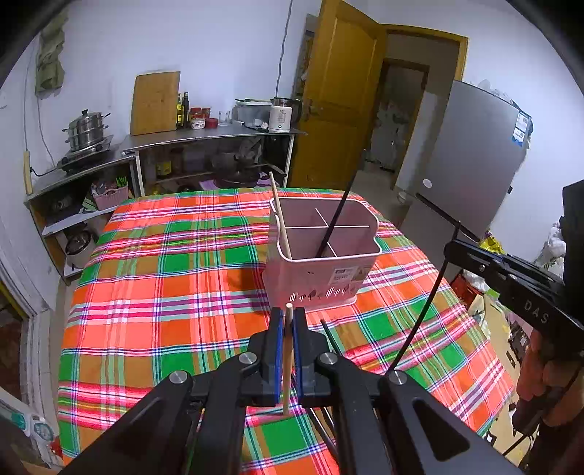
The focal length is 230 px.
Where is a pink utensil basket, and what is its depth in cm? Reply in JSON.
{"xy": [325, 282], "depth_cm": 30.6}
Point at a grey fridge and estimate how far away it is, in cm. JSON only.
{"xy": [473, 183], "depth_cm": 83.6}
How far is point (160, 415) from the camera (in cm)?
4.7
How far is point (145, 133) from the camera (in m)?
1.117
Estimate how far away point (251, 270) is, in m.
0.378
